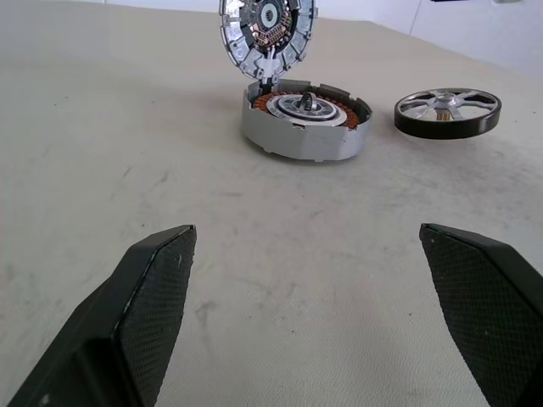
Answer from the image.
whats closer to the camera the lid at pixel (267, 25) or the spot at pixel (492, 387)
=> The spot at pixel (492, 387)
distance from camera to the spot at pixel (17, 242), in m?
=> 0.142 metres
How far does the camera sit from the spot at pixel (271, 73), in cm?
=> 25.9 centimetres
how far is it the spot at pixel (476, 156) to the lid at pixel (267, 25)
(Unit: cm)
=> 19.8 centimetres
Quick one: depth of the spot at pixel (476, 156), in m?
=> 0.275 metres
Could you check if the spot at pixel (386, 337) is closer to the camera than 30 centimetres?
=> Yes
